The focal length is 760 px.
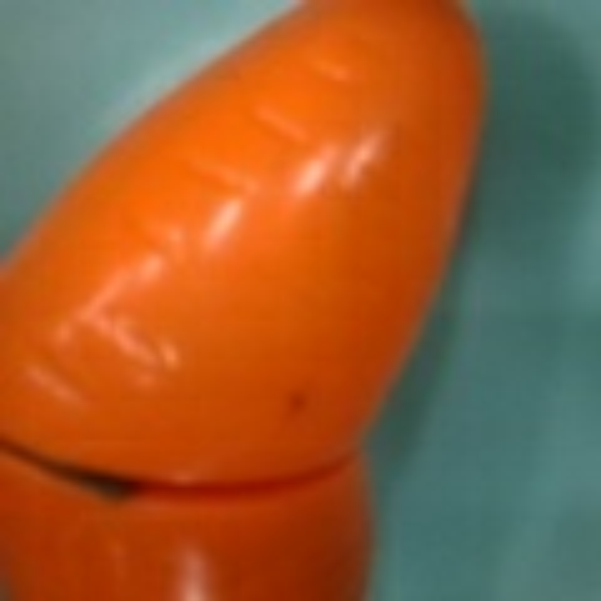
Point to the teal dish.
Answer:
(528,378)

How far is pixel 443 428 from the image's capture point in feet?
0.324

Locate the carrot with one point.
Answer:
(252, 252)
